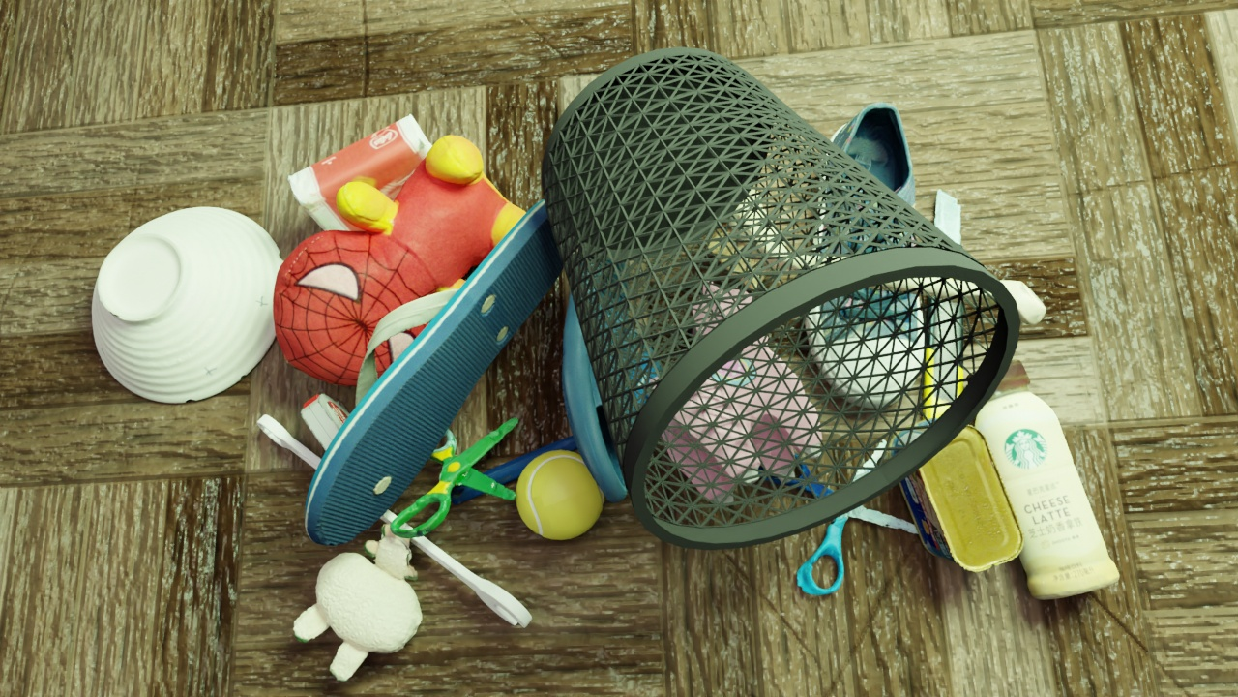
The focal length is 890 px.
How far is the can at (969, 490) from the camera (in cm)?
61.3
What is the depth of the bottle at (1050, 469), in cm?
62.1
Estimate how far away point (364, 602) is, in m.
0.633
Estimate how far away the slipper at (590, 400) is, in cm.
64.3
